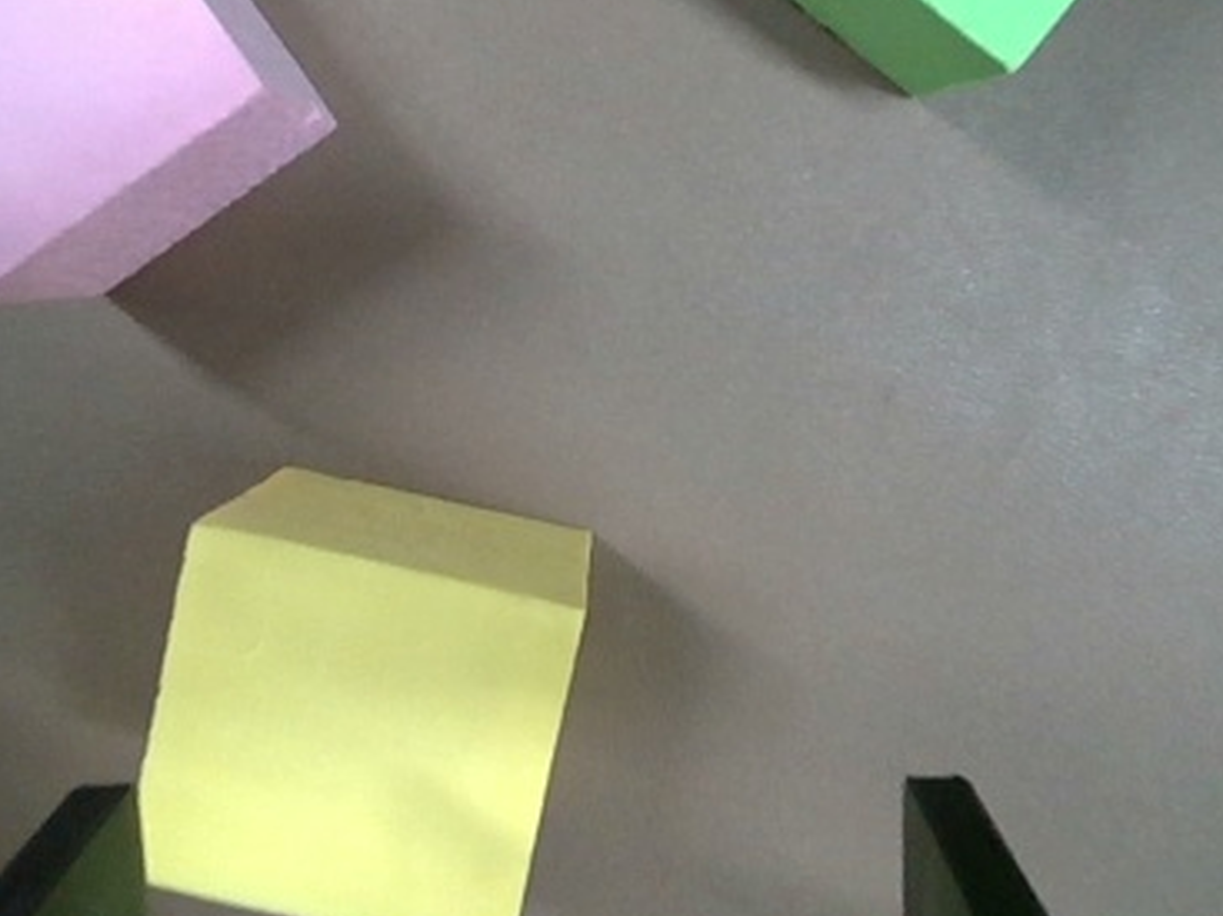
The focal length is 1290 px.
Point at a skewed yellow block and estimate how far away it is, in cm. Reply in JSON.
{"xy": [371, 651], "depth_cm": 20.1}
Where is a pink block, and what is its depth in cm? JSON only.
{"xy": [8, 18], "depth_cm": 19.6}
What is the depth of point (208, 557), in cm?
20.1
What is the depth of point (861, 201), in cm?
25.7
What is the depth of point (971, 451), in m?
0.260
